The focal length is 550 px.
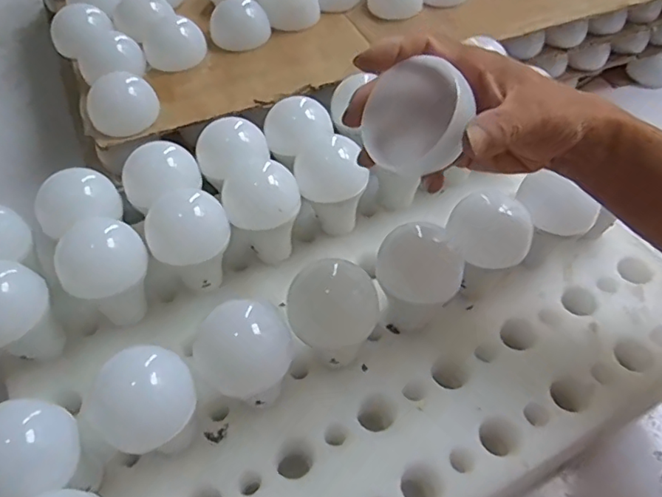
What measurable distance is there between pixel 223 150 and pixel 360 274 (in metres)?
0.183

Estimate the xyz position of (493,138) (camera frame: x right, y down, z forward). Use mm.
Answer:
(84, -56, 281)

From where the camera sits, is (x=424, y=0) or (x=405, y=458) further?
(x=424, y=0)

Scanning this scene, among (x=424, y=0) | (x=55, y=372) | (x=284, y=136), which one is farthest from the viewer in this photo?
(x=424, y=0)

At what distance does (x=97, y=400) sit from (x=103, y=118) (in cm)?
30.5

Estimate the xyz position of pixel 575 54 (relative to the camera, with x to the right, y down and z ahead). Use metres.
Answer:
(0.325, -0.258, 0.727)

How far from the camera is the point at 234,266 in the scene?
1.650 ft

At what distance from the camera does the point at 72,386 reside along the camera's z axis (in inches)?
17.21

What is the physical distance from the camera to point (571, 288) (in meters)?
0.491

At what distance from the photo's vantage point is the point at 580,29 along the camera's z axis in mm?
684

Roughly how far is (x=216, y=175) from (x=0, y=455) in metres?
0.267

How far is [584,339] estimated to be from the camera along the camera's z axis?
1.502 feet

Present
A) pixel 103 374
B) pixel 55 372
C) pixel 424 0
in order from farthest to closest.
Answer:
pixel 424 0, pixel 55 372, pixel 103 374

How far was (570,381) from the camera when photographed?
1.436 feet

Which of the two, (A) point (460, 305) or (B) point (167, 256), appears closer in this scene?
(B) point (167, 256)

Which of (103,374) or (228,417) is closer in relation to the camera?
(103,374)

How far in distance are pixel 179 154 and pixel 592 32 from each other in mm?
562

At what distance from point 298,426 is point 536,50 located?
54.3cm

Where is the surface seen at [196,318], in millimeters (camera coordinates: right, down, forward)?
(-116, 60, 472)

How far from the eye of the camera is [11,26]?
918 millimetres

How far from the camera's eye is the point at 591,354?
17.70 inches

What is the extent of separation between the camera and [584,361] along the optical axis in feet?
1.465

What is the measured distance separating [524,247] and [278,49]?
35.7 centimetres
